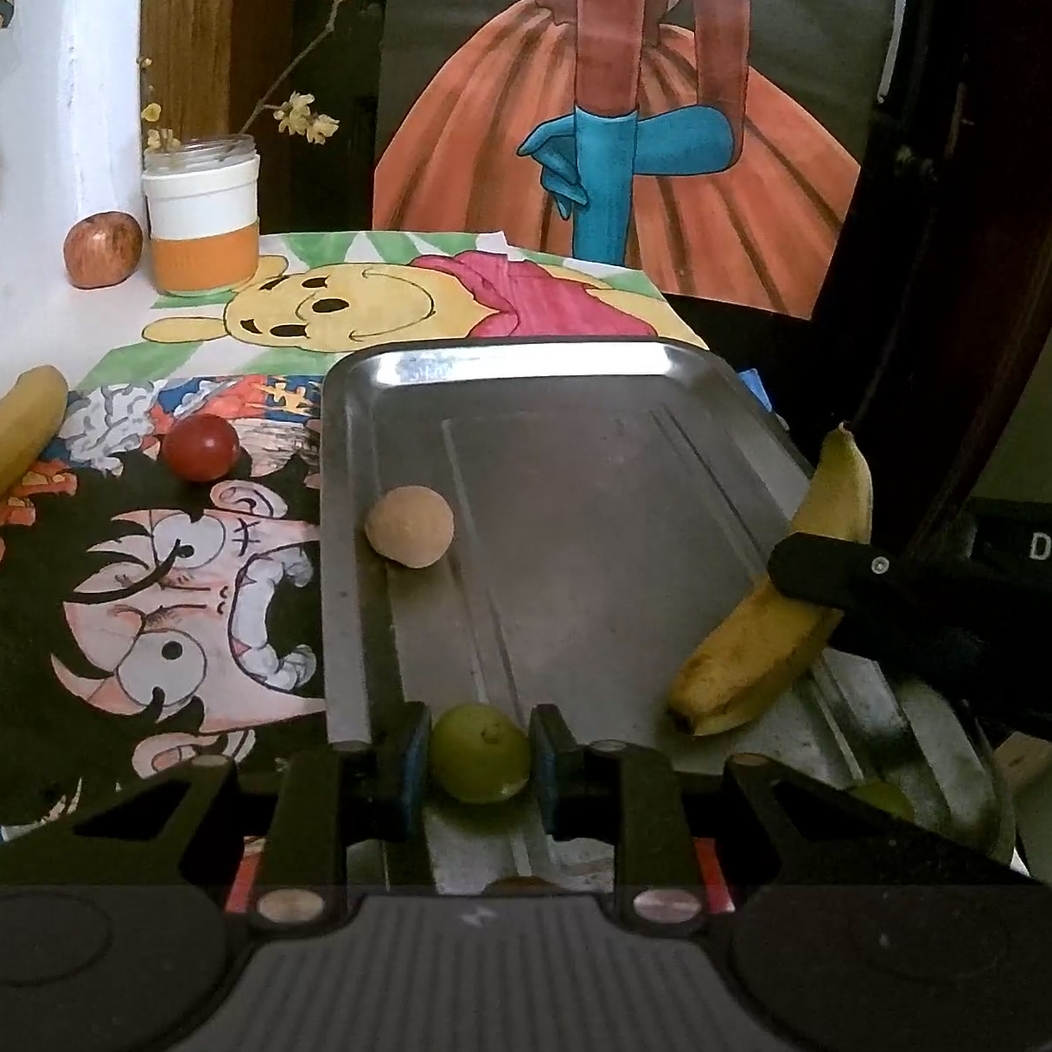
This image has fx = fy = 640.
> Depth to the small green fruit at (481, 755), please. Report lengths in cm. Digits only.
14.4
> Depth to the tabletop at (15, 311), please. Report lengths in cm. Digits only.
35.5
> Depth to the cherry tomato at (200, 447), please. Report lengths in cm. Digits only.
23.3
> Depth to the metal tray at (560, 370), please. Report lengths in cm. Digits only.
31.6
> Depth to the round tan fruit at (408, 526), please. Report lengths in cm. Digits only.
20.5
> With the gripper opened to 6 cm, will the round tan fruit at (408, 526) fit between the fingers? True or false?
true
